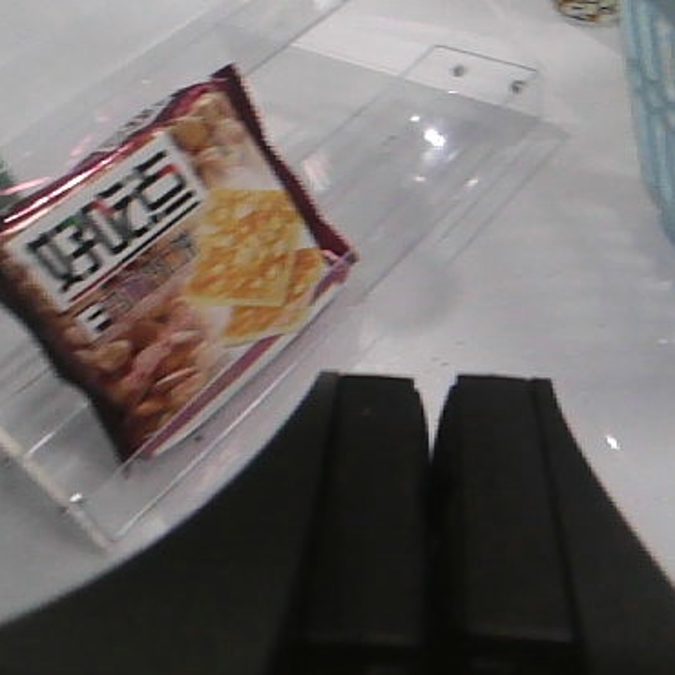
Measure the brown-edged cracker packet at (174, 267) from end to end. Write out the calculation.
Real size ~ 13.5 cm
Opposite edges: (50, 356), (297, 180)
Size in the image = sqrt((297 - 50)**2 + (356 - 180)**2) = 303 px
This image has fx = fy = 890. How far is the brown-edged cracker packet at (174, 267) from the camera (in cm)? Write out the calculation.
Distance from the camera = focal length * real size / size in the image = 890 * 13.5 / 303 = 39.7 cm
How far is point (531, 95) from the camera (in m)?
0.57
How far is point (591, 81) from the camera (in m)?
0.57
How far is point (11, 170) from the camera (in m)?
0.37
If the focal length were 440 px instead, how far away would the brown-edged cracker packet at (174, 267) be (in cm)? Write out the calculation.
Distance from the camera = focal length * real size / size in the image = 440 * 13.5 / 303 = 19.6 cm
